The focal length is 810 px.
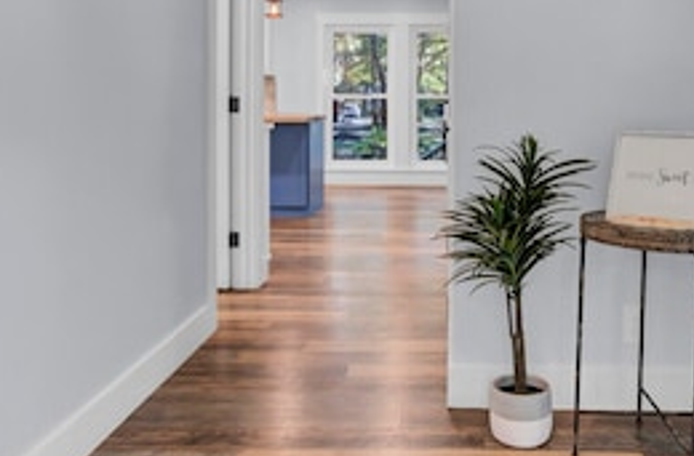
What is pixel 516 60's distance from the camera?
271 centimetres

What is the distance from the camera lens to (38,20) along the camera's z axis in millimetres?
2200

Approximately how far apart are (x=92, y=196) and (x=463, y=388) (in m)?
1.39

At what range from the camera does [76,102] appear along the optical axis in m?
2.44

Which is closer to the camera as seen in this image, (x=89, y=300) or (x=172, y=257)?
(x=89, y=300)

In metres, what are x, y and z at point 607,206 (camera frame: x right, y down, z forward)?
(0.87, -0.07, 2.61)

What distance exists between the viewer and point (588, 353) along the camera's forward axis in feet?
9.27

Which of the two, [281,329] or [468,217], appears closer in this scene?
[468,217]

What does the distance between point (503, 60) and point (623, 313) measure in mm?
973

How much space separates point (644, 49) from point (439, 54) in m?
7.11

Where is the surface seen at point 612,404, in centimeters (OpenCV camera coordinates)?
(93, 60, 284)

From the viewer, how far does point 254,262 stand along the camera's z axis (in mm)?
4790

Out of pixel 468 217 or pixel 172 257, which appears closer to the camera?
pixel 468 217

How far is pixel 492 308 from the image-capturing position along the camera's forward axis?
9.38 ft

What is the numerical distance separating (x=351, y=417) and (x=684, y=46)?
1.71 m

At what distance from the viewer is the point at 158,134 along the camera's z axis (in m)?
3.13

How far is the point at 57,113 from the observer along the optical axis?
7.65 ft

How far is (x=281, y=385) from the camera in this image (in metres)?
3.22

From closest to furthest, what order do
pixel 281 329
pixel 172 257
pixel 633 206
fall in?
pixel 633 206 < pixel 172 257 < pixel 281 329

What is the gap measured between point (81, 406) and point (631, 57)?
206 cm

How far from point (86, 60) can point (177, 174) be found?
3.01 ft

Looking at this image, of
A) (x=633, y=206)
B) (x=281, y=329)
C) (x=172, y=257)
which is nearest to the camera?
(x=633, y=206)

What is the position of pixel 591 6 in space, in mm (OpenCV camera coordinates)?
(847, -763, 2639)
